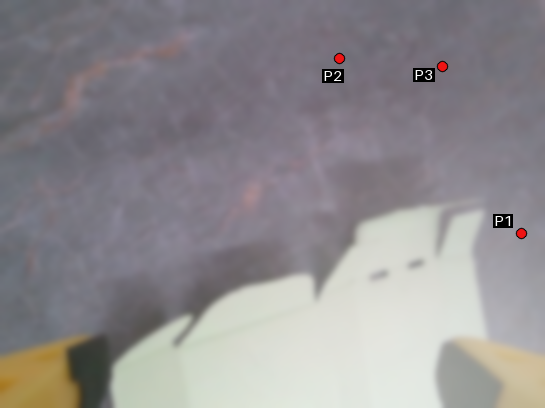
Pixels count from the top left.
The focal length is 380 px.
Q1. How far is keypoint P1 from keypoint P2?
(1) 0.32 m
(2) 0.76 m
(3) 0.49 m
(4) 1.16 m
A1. 1

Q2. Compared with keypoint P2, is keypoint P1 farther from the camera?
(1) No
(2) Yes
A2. 2

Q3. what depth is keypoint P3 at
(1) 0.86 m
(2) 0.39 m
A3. 2

